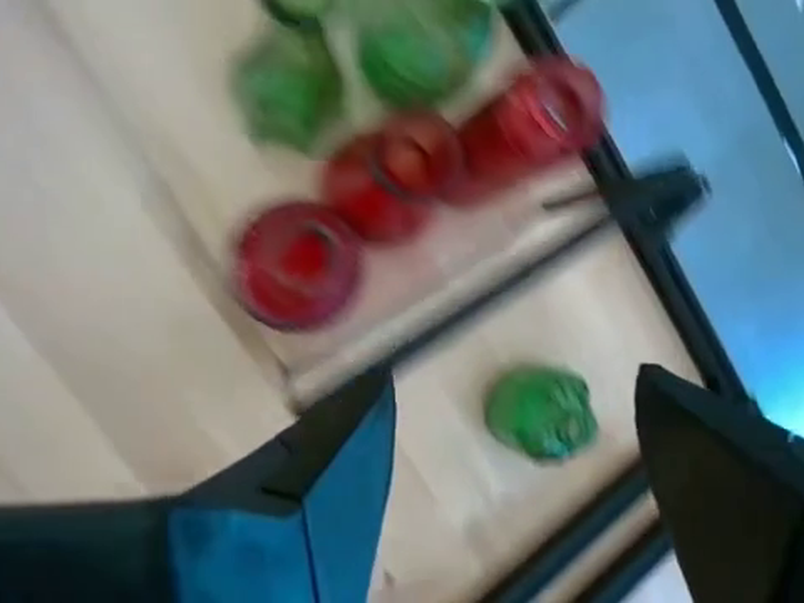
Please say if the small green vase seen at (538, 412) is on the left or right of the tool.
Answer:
right
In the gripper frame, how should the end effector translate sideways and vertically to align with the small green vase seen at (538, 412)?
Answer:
1.6 in to the right, then 5.6 in down
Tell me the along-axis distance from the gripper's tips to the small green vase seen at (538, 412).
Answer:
8.7 in
